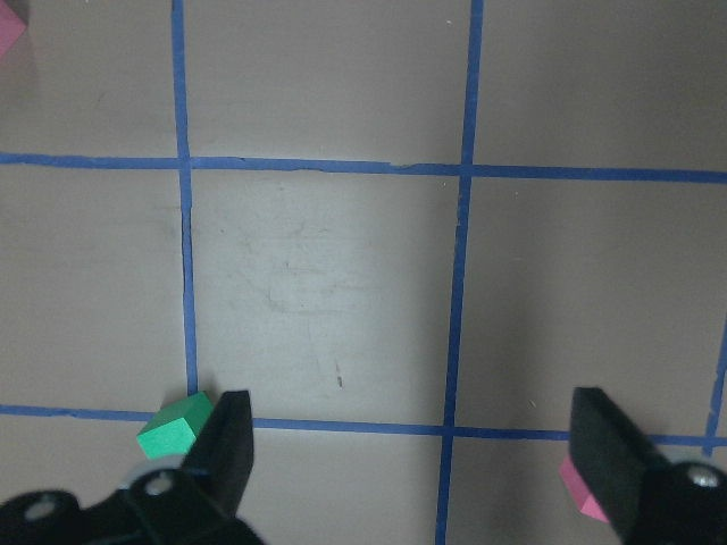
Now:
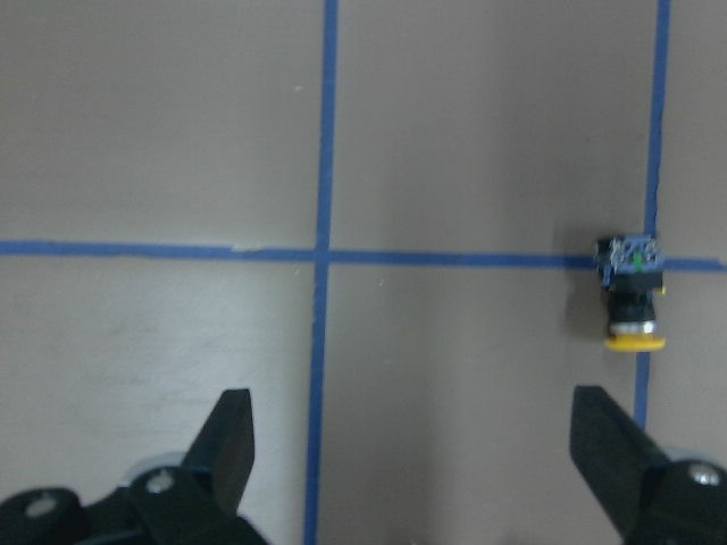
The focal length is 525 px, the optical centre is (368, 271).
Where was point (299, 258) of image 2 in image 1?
[446, 172]
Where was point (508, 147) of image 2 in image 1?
[639, 68]
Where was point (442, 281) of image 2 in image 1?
[569, 192]
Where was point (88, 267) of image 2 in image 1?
[272, 179]
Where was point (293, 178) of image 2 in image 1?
[443, 100]
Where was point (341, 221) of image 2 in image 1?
[483, 140]
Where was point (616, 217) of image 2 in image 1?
out of view
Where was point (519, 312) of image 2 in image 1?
[633, 220]
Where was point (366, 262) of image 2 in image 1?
[504, 176]
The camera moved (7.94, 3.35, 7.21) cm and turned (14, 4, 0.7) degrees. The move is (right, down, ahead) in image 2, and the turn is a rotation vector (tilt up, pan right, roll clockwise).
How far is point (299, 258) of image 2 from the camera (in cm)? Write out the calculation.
Match in image 1: (446, 172)
Lens distortion: small
Corrected for the turn = (446, 172) rotated by (-14, -4, -0.7) degrees = (407, 301)
Disparity in x = 407 - 299 = 108 px
Pixels from centre = 407 - 368 = 39 px
Depth = (focal length * move right - pixels from centre * move ahead) / disparity = (525 * 7.94 - 39 * 7.21) / 108 = (4168.5 - 281.19) / 108 = 3887.31 / 108 = 36.0 cm
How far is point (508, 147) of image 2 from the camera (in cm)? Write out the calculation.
Match in image 1: (639, 68)
Lens distortion: small
Corrected for the turn = (639, 68) rotated by (-14, -4, -0.7) degrees = (578, 206)
Disparity in x = 578 - 508 = 70 px
Pixels from centre = 578 - 368 = 210 px
Depth = (focal length * move right - pixels from centre * move ahead) / disparity = (525 * 7.94 - 210 * 7.21) / 70 = (4168.5 - 1514.1) / 70 = 2654.4 / 70 = 37.9 cm
